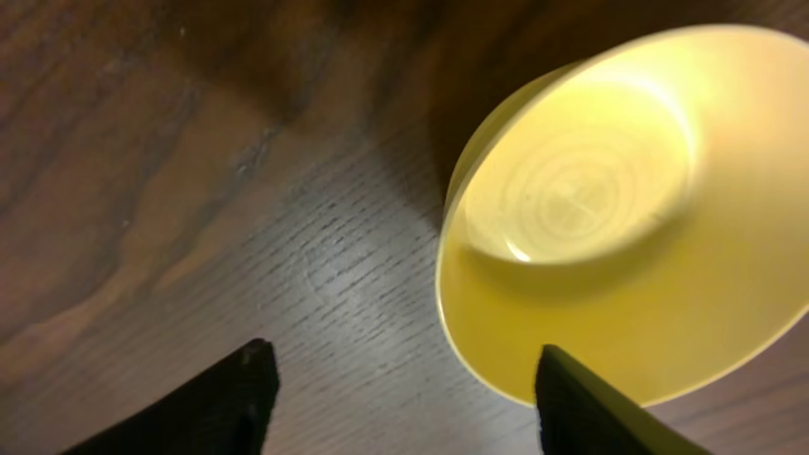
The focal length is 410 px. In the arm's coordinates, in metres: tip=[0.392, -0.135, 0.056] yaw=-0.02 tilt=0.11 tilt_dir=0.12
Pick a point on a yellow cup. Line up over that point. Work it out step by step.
Yellow cup: at (625, 247)
Where the gripper would land: (381, 246)
Offset right in the image ≈ 0.095 m
Offset up in the image ≈ -0.002 m
Image right, in the arm's axes = (cos(yaw), sin(yaw)) = (cos(-0.02), sin(-0.02)) = (1.000, -0.020)
Image up, in the arm's axes = (-sin(yaw), cos(yaw)) = (0.020, 1.000)
Move = offset right · image right + offset up · image up = 0.095 · (1.000, -0.020) + (-0.002) · (0.020, 1.000) = (0.095, -0.004) m
Target = tip + move = (0.392, -0.135) + (0.095, -0.004) = (0.487, -0.139) m
Distance to move = √(0.095² + (-0.004)²) = 0.095 m
Lined up before the move (within 0.02 m)? 0.095 ≥ 0.02, so no
